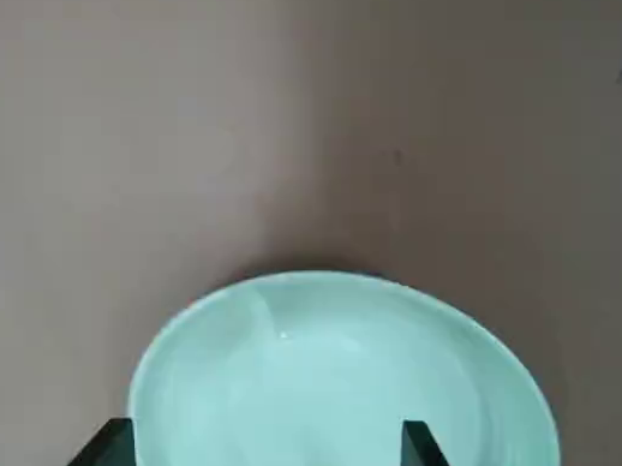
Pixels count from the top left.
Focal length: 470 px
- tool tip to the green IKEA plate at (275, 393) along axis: 7.7 centimetres.
